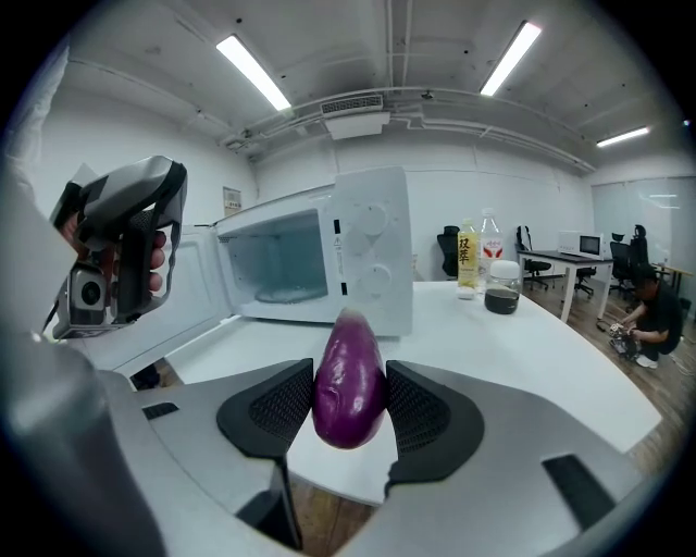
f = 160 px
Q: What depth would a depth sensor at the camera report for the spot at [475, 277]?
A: 0.410 metres
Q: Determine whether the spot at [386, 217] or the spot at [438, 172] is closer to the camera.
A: the spot at [386, 217]
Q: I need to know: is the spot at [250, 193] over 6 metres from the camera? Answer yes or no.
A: no
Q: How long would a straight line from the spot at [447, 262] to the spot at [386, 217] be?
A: 2.670 metres
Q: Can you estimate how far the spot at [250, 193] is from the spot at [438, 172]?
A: 3.554 metres
